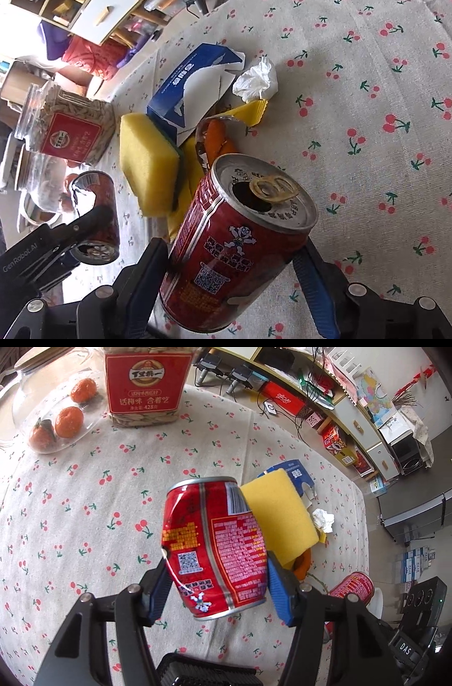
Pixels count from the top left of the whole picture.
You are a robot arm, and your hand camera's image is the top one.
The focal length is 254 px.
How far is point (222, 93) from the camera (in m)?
0.203
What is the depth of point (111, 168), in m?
0.318
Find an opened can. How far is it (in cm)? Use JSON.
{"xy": [238, 250], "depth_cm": 8.9}
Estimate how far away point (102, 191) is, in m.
0.213
